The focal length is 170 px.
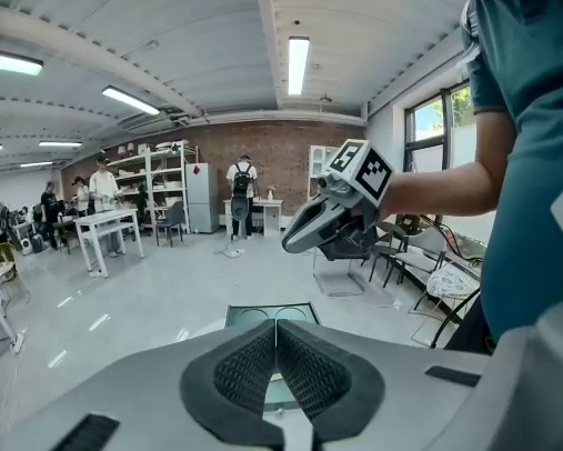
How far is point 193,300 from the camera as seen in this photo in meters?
1.536

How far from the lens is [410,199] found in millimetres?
228

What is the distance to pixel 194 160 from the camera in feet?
13.139

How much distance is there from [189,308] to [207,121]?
4.061 m

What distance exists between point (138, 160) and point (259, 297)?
4823 millimetres

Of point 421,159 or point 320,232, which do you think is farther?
point 421,159

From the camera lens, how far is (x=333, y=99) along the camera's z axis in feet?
10.772

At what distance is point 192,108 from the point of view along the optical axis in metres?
3.330

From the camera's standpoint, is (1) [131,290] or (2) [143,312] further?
(1) [131,290]

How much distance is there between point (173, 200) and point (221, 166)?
1465mm

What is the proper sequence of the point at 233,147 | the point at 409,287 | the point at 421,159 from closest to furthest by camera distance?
the point at 409,287 < the point at 421,159 < the point at 233,147

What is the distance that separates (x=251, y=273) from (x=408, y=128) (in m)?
3.889

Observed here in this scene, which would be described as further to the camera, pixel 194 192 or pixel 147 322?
pixel 194 192

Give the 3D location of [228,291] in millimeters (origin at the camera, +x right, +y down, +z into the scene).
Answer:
(-606, 747, 1759)

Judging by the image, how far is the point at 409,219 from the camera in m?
2.633

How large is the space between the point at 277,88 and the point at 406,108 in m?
2.513

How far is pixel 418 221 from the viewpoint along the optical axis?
2450 millimetres

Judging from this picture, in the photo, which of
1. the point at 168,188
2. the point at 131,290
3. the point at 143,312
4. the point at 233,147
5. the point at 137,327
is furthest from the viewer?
the point at 233,147

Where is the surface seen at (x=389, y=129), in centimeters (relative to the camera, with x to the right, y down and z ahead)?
(211.6, -193.5, 280.7)

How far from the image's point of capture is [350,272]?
7.704ft

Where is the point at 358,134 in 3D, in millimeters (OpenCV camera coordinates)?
(1931, -2319, 3842)

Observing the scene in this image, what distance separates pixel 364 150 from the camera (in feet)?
0.660

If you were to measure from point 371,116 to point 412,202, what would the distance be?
4.509m
